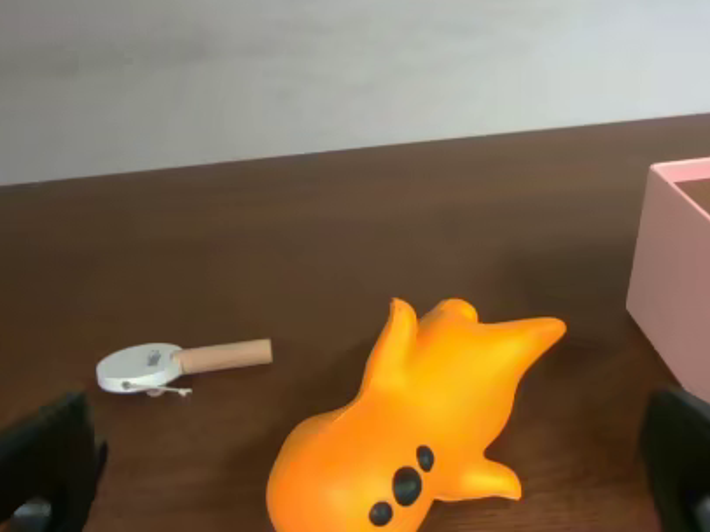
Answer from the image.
The axial distance from the jaws to the tan wooden handle is 20.0 centimeters.
Expressed in the hand's own frame, the displacement to the orange toy is 0.2 centimeters right, 10.3 centimeters down and 8.2 centimeters forward.
Measured against the claw, the tan wooden handle lies left.
